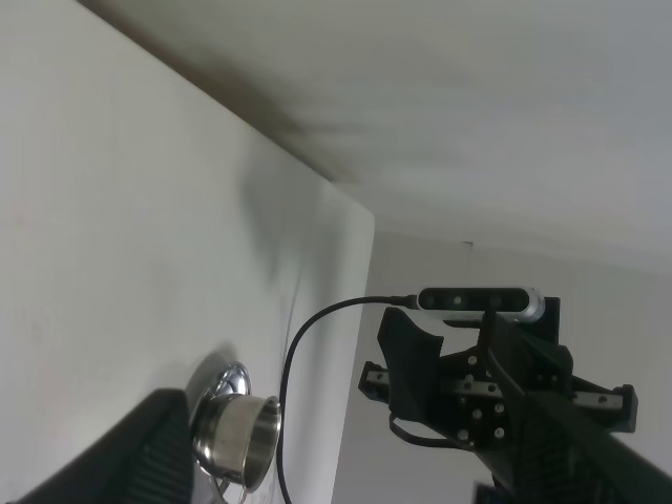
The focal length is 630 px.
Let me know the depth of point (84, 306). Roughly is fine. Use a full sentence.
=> Point (84, 306) appears at a camera distance of 31 cm.
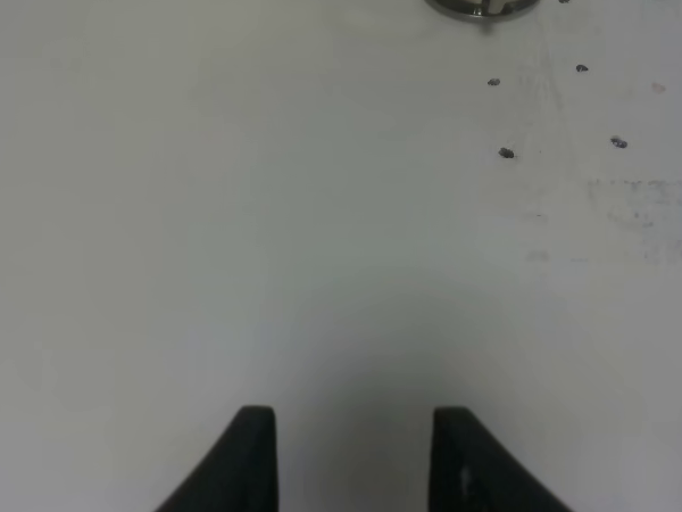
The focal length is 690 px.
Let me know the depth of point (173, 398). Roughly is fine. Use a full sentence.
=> Point (173, 398) appears at a camera distance of 34 cm.
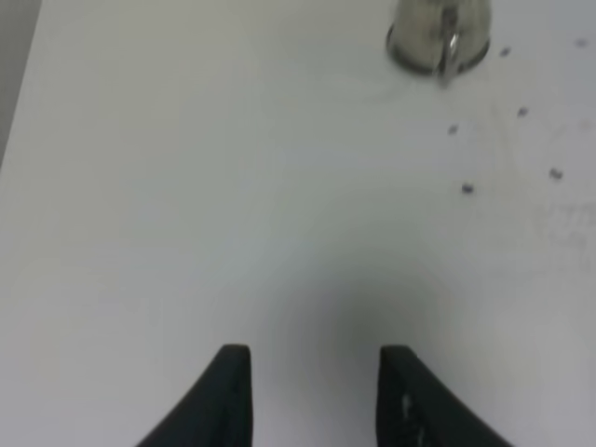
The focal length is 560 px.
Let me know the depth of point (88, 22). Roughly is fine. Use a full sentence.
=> Point (88, 22) appears at a camera distance of 58 cm.
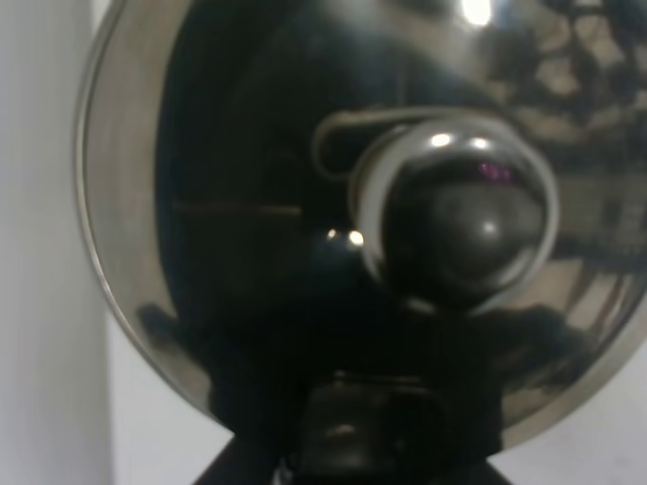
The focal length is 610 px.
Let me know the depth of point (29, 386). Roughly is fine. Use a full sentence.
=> Point (29, 386) appears at a camera distance of 37 cm.
